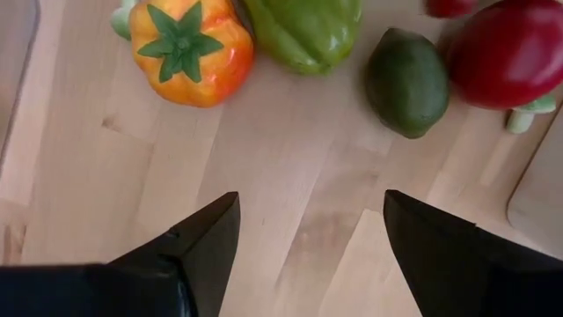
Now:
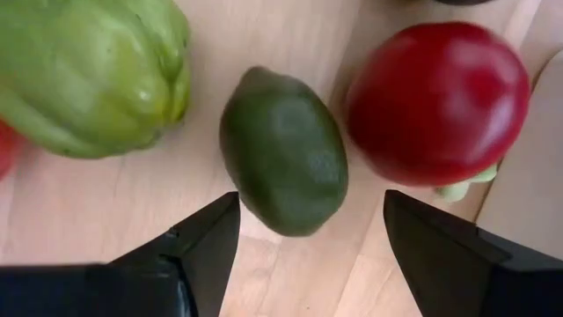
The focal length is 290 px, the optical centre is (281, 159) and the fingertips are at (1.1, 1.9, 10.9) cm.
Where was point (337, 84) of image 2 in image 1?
[440, 42]
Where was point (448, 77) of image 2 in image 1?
[526, 30]
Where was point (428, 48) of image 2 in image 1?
[513, 12]
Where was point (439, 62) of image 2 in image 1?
[520, 20]
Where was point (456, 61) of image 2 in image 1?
[532, 19]
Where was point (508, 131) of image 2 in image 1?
[560, 71]
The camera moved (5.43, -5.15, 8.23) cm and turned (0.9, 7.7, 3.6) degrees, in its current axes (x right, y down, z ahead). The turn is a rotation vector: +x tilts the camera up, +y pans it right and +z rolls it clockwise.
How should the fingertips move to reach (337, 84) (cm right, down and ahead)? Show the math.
In image 1: (440, 42)
Lens distortion: small
With the camera's turn undone = (440, 42) rotated by (-0.9, -7.7, -3.6) degrees = (385, 46)
Shift in x = 385 - 337 = 48 px
Pixels from centre = 385 - 281 = 104 px
Depth = (focal length × move right - pixels from centre × move ahead) / shift = (290 × 5.43 - 104 × 8.23) / 48 = (1574.7 - 855.92) / 48 = 718.78 / 48 = 15.0 cm
Right of the camera = (x - centre x) × depth / focal length = (337 - 281) × 15.0 / 290 = 2.9 cm
Down from the camera = (y - centre y) × depth / focal length = (84 - 159) × 15.0 / 290 = -3.9 cm
Offset = (right, down, depth) - fingertips = (2.9, -3.9, 15.0) - (1.1, 1.9, 10.9) = (1.8, -5.8, 4.1) cm
Between the fingers? no
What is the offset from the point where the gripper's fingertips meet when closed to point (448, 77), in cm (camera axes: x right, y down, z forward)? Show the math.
In image 1: (526, 30)
Lens distortion: small
With the camera's turn undone = (526, 30) rotated by (-0.9, -7.7, -3.6) degrees = (457, 35)
Shift in y = 35 - 77 = -42 px
Pixels from centre = 35 - 159 = -124 px
Depth = (focal length × move down - pixels from centre × move ahead) / shift = (290 × (-5.15) - (-124) × 8.23) / (-42) = (-1493.5 - (-1020.52)) / (-42) = -472.98 / (-42) = 11.3 cm
Right of the camera = (x - centre x) × depth / focal length = (448 - 281) × 11.3 / 290 = 6.5 cm
Down from the camera = (y - centre y) × depth / focal length = (77 - 159) × 11.3 / 290 = -3.2 cm
Offset = (right, down, depth) - fingertips = (6.5, -3.2, 11.3) - (1.1, 1.9, 10.9) = (5.4, -5.1, 0.4) cm
Between the fingers? no
